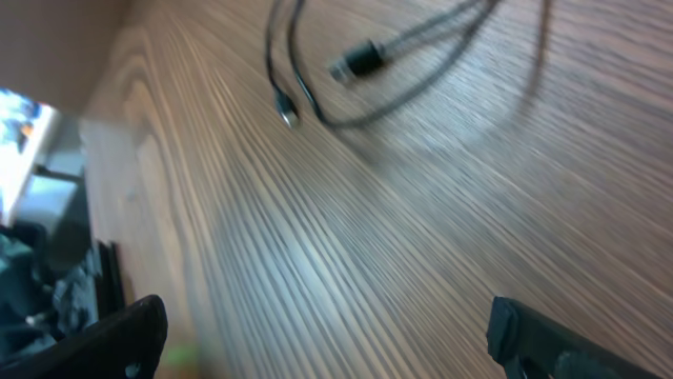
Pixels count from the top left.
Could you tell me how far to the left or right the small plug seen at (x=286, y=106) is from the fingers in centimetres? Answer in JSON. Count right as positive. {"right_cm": -3.2}
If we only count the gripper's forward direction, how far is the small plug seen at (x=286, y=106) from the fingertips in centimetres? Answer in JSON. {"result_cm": 15.4}
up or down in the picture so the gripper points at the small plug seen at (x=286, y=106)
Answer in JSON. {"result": "up"}
